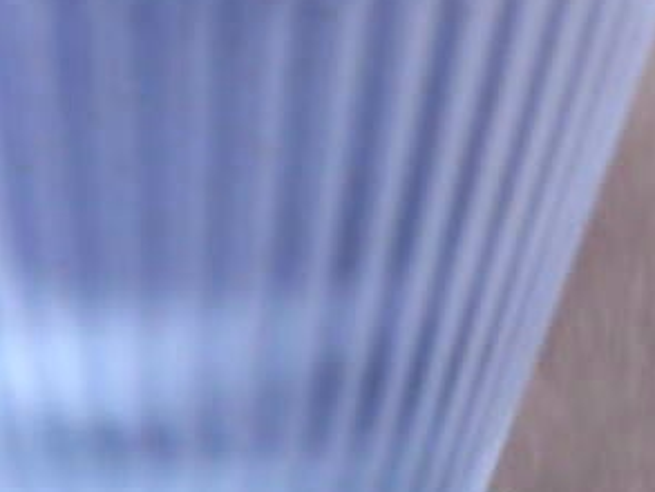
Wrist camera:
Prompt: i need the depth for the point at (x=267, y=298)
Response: 6.9 centimetres.

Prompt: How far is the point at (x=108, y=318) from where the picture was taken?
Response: 6.8 centimetres.

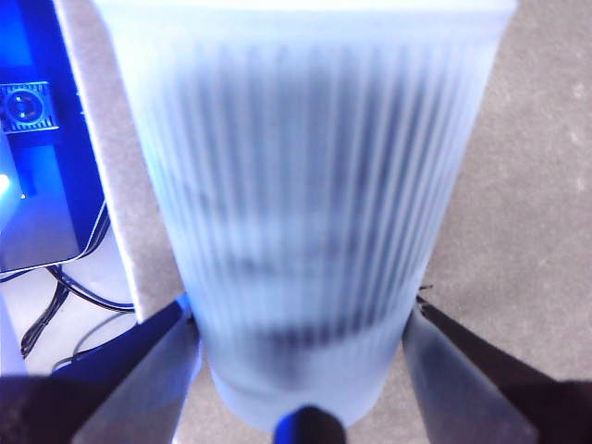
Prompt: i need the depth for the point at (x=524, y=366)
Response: 8.8 centimetres.

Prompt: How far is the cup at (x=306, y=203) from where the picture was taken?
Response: 7.0 centimetres.

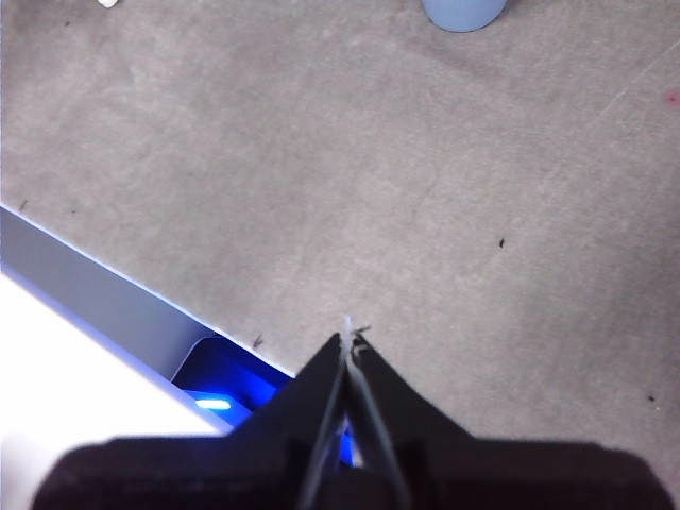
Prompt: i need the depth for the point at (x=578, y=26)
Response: 30.9 centimetres.

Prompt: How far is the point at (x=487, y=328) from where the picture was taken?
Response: 27.9 centimetres.

